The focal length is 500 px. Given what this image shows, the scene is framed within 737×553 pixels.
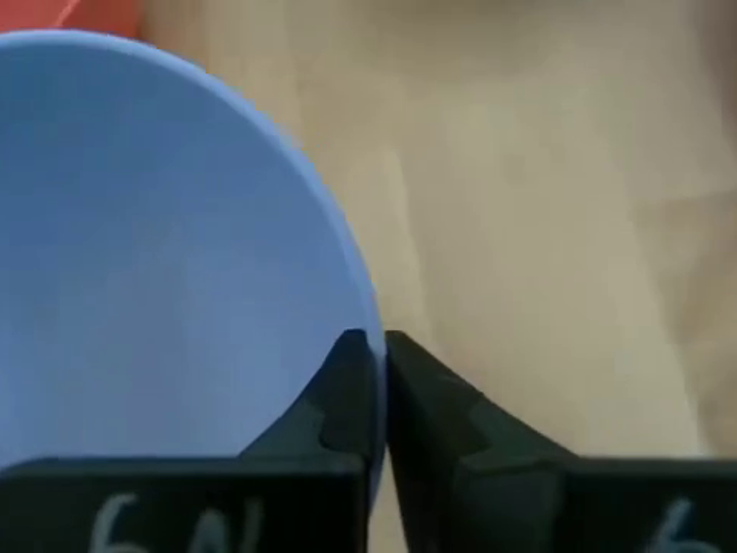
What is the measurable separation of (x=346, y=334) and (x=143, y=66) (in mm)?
73

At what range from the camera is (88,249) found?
0.429 feet

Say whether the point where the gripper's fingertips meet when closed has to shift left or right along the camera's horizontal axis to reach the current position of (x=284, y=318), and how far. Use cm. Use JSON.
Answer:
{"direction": "left", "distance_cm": 2.2}

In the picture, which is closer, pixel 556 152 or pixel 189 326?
pixel 189 326

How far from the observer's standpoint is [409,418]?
76 millimetres

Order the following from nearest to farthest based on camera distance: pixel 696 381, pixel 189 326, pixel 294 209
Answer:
pixel 294 209 < pixel 189 326 < pixel 696 381

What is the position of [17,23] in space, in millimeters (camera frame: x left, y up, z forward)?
(209, 151, 272)

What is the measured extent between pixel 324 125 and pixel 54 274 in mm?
158

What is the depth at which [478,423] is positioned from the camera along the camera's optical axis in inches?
2.64

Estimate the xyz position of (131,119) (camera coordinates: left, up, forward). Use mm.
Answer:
(57, 38, 113)

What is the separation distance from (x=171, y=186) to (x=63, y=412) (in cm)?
7.3

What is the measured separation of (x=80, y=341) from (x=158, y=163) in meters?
0.058

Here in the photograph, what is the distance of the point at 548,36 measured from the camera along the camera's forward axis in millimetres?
247

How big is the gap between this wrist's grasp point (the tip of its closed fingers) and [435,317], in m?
0.117

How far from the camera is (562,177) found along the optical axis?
0.231 m

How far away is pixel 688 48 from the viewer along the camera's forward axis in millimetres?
237

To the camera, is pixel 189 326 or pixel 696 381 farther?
pixel 696 381

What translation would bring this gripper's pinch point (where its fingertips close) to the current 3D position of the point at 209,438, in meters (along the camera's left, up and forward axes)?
(0.045, -0.027, 0.022)

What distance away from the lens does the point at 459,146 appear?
241 mm

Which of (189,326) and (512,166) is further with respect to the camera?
(512,166)

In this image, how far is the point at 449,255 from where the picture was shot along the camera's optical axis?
0.229 meters

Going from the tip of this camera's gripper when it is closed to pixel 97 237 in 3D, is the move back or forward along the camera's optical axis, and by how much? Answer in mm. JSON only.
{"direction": "forward", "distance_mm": 20}

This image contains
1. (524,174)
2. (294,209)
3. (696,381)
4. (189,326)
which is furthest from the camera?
(524,174)

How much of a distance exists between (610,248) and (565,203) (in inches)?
1.06

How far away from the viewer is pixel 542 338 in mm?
216

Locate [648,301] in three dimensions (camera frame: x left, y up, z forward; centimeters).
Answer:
(-11.6, -1.1, 21.4)

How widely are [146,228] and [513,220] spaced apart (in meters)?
0.161
